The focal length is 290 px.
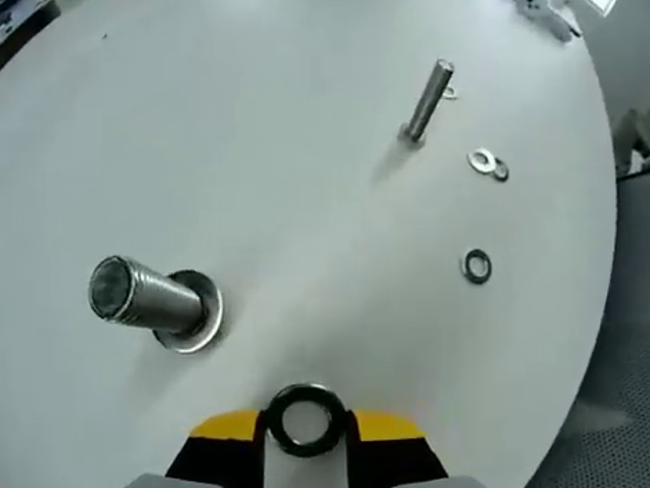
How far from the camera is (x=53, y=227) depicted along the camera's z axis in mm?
136

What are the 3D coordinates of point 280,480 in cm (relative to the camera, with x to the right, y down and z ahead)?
(-1.9, 10.9, 10.2)

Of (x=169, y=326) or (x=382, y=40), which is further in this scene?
(x=382, y=40)

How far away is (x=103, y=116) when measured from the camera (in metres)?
0.170

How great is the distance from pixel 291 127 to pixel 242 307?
0.107 meters

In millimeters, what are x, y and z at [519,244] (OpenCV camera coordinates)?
(119, -4, 151)

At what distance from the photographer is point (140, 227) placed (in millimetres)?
139

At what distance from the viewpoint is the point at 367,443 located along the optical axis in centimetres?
7.2

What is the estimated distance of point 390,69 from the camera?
0.635ft

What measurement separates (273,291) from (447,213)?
10.2 centimetres

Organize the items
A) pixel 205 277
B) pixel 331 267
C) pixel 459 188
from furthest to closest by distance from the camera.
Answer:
pixel 459 188 > pixel 331 267 > pixel 205 277

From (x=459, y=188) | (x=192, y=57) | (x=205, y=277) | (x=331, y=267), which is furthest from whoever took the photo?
(x=192, y=57)

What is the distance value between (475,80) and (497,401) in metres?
0.243

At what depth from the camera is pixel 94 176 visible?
15.0 cm

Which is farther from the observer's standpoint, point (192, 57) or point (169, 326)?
point (192, 57)

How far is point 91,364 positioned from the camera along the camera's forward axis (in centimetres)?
11.2

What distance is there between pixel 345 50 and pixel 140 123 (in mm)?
164

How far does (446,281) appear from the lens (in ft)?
0.459

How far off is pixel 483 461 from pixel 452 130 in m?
0.203

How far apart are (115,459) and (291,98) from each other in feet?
0.797

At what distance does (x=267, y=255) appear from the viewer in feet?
0.454

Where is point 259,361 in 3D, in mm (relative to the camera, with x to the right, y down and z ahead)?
(-29, 53, 122)

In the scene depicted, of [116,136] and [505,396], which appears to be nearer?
[505,396]
